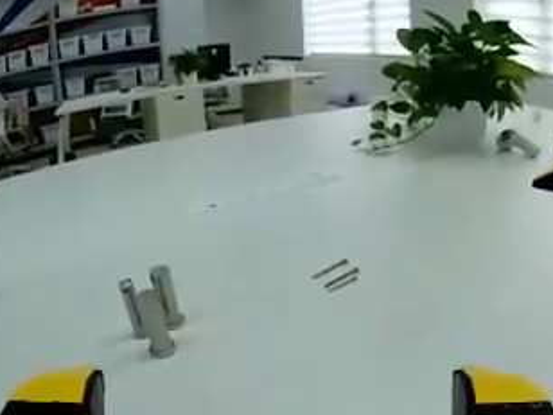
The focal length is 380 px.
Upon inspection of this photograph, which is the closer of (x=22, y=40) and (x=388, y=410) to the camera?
(x=388, y=410)

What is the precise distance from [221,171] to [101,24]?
469.2 centimetres

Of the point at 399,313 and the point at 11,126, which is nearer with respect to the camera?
the point at 399,313

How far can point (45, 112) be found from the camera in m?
4.23

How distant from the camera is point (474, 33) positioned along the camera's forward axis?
78.6 cm

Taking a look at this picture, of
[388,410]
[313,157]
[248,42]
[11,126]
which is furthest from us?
[248,42]

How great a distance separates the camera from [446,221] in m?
0.53

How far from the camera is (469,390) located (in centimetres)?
8.8

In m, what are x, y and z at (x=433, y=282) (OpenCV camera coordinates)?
(0.177, 0.085, 0.398)

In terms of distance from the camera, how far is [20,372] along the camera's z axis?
0.28 m

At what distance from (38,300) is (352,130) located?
3.085 feet

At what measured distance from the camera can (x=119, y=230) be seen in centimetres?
56.3

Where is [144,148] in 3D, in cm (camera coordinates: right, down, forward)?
(-38.2, -17.2, 104.8)

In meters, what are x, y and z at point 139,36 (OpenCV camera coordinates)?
(-1.833, -2.286, 4.491)

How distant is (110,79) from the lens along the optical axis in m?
4.45

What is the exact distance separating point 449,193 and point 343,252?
28.0 cm

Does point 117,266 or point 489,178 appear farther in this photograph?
point 489,178

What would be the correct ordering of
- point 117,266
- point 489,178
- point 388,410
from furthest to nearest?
point 489,178 > point 117,266 > point 388,410

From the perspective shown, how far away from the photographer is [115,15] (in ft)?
14.00

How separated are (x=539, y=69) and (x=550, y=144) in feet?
4.95

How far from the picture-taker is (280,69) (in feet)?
12.25

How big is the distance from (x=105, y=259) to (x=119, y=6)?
5012 millimetres

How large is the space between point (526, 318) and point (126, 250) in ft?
1.67
